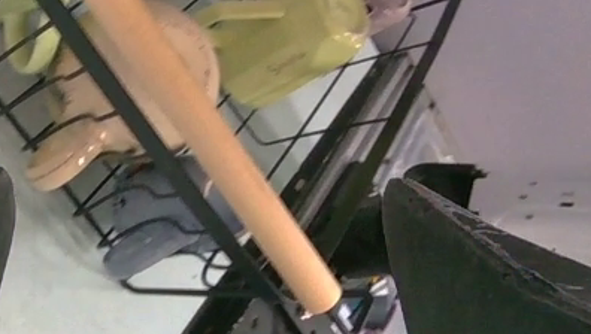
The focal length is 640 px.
1. The spot at (299,11) or the spot at (357,94): which one is nearer the camera?
Looks like the spot at (299,11).
2. Between the spot at (202,3) and the spot at (155,288), which is nearer the lens?
That would be the spot at (155,288).
3. Which is closer to the camera if you compare the spot at (445,224) and the spot at (166,270)?
The spot at (445,224), I think.
4. I want to know how far the spot at (82,188) is from the camera.
The camera is 17 inches from the spot at (82,188).
5. Please determine how far apart the spot at (166,270) and the spot at (202,3) are.
Around 9 inches, point to point.
